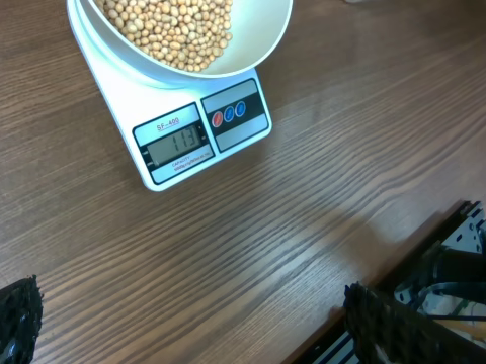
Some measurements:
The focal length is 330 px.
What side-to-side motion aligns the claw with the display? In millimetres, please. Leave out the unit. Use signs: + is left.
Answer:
18
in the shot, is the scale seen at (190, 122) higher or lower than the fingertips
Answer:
higher
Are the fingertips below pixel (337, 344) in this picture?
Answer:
no
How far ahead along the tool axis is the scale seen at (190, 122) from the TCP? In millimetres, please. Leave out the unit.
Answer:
225
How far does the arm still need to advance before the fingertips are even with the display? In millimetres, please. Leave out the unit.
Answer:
216
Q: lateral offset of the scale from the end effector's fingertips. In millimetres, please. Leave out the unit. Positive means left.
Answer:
10
